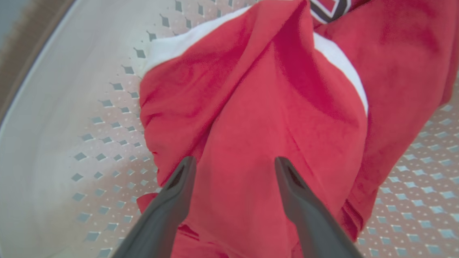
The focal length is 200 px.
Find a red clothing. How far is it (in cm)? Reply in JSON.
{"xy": [264, 115], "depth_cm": 12.0}
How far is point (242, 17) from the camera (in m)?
0.124
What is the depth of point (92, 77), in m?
0.114
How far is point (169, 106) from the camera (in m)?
0.144
